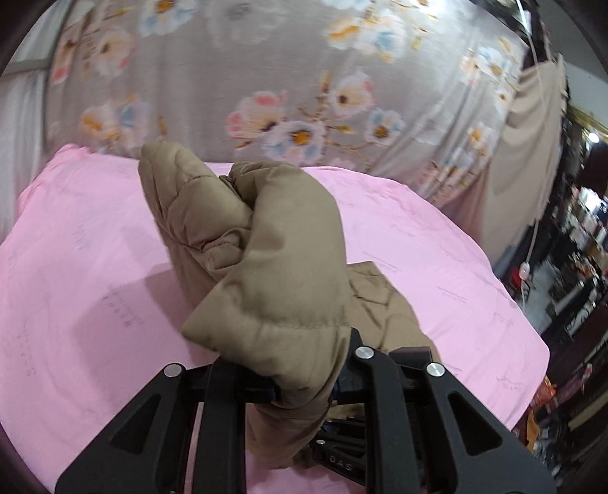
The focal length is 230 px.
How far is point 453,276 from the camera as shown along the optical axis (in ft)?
1.803

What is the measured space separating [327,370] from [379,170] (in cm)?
95.9

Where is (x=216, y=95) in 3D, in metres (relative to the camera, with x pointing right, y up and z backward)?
(-0.255, 0.440, -0.544)

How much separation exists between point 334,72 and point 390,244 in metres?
0.553

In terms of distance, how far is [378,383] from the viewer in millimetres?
62

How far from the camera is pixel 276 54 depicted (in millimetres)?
498

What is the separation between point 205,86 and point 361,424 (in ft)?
2.592

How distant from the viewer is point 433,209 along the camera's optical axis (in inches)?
35.48

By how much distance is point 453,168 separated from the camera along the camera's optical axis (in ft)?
2.790

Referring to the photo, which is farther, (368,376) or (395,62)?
(395,62)

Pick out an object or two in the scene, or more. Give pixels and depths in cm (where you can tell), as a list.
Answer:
- tan quilted jacket [266, 274]: 7.1 cm
- pink sheet [95, 247]
- grey floral cover [247, 68]: 51.1 cm

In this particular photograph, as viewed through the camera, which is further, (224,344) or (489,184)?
(489,184)

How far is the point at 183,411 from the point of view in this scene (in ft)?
0.172

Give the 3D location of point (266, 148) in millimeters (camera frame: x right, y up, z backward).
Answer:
(-129, 332, -739)

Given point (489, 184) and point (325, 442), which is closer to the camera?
point (325, 442)

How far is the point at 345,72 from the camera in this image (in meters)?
0.580

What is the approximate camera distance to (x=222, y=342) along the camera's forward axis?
64 millimetres

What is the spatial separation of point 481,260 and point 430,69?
2.458ft
